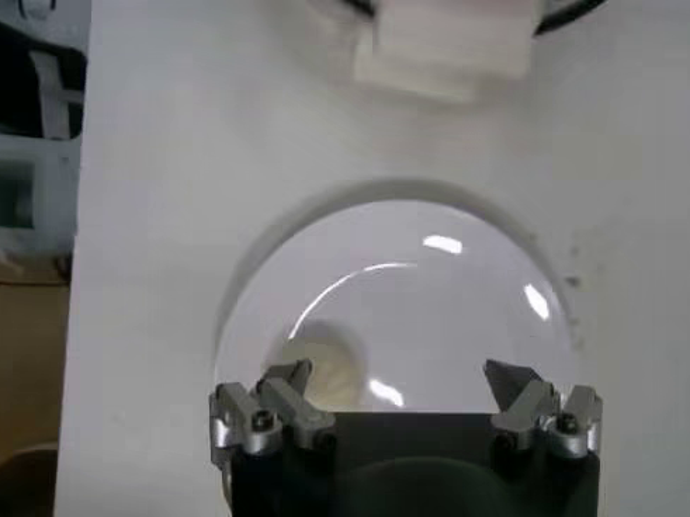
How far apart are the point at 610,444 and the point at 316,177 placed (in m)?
0.373

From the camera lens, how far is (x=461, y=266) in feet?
1.311

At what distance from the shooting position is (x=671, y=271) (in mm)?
425

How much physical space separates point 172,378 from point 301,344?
11.1 cm

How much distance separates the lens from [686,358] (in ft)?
1.392

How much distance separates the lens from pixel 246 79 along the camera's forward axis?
1.327ft

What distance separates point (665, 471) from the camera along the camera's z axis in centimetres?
42.3

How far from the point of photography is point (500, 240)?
15.30 inches

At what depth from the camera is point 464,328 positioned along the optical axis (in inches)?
15.98

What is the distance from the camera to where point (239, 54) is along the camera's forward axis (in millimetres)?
405

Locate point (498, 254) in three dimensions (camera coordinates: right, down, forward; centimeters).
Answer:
(13.4, -0.3, 39.3)

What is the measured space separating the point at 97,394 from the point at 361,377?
0.219m

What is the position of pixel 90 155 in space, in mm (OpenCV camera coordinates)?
(-210, -86, 396)

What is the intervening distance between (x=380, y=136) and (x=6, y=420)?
3.796 feet

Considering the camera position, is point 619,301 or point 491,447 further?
point 619,301

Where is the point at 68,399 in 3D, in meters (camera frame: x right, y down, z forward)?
(-0.226, 0.116, 0.390)

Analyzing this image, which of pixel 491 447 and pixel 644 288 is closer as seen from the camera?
pixel 491 447

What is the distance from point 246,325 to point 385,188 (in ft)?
0.547

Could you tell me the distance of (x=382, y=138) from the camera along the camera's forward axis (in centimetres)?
41.0

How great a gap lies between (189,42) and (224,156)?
0.334 ft

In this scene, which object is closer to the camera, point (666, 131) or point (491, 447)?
point (491, 447)
